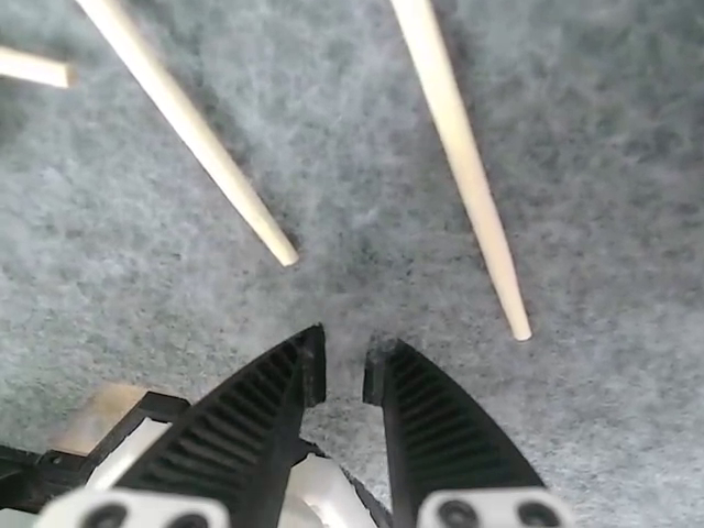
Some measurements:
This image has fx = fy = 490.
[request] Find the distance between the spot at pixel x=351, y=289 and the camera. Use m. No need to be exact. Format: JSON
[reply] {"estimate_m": 0.12}
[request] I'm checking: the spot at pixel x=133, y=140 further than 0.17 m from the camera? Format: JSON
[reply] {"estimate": false}
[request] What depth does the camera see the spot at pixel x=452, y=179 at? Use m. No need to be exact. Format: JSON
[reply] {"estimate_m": 0.10}
